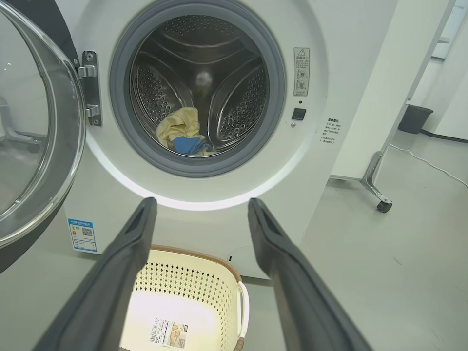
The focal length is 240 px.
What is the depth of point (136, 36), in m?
0.396
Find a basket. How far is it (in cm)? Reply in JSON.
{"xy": [188, 293], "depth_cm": 56.2}
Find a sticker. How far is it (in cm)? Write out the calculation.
Position in the image: (301, 51)
Edge pixels: (301, 95), (302, 47)
Span in the image = sqrt((302 - 301)^2 + (95 - 47)^2) = 48 px
True span ≈ 7.7 cm
Distance = focal length * true span / span in the image = 240 * 7.7 / 48 = 38.5 cm
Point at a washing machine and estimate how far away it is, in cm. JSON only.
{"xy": [32, 104], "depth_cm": 30.3}
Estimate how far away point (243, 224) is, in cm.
54.5
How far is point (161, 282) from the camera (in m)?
0.563
